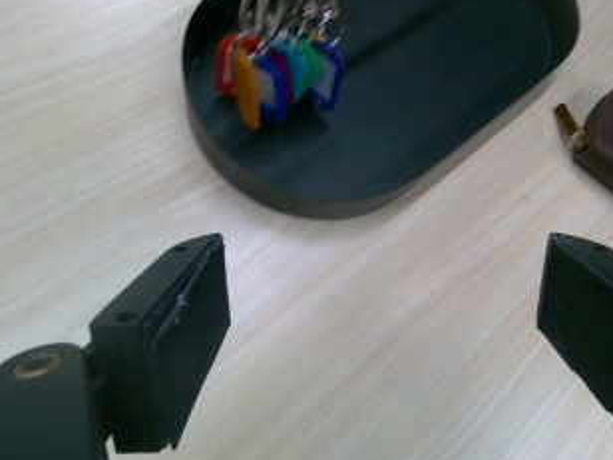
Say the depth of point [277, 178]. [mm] In camera coordinates, point [277, 178] has a depth of 240 millimeters.
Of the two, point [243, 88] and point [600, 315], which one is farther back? Checking point [243, 88] against point [600, 315], the farther from the camera turns out to be point [243, 88].
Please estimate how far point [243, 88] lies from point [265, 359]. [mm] A straight line from point [243, 88] to point [265, 359] would be 135 millimeters long.
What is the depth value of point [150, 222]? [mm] The depth at point [150, 222] is 221 millimeters.
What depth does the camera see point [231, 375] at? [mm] The distance from the camera to point [231, 375] is 205 millimeters.
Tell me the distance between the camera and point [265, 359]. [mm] Point [265, 359] lies at roughly 209 millimeters from the camera.
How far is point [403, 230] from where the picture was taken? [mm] Seen from the camera, point [403, 230] lies at a depth of 244 millimeters.
